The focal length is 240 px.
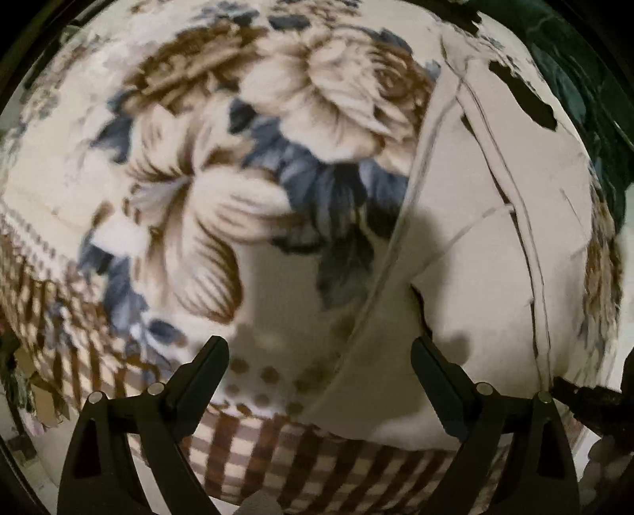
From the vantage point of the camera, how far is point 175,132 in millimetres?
147

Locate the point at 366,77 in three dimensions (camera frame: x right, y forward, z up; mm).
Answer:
(44, 164, 170)

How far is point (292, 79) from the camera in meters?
0.161

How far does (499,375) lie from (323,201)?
0.211 m

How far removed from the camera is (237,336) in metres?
0.146

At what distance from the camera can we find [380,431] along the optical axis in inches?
5.77

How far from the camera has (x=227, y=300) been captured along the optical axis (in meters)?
0.147

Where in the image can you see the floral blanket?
(206,190)

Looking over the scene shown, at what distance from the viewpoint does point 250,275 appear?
0.150 m

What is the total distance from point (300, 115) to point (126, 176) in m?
0.150

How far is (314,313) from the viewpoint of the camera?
0.152 m

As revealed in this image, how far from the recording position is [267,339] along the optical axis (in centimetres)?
14.8

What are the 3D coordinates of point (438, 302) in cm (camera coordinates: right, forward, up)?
(8.5, 15.4, -2.4)

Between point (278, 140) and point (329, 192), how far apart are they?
0.183 ft

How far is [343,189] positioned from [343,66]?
13.4 centimetres
